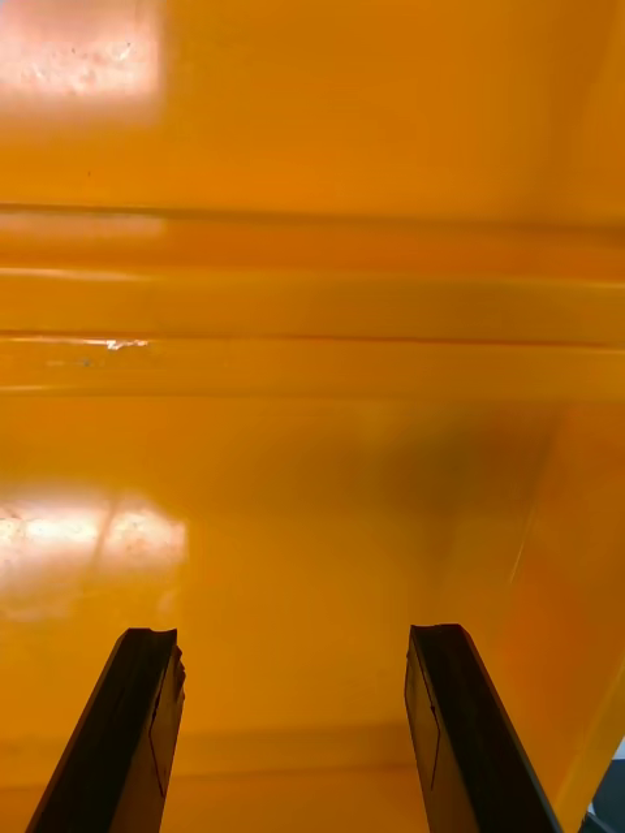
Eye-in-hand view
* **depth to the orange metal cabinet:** 11.6 centimetres
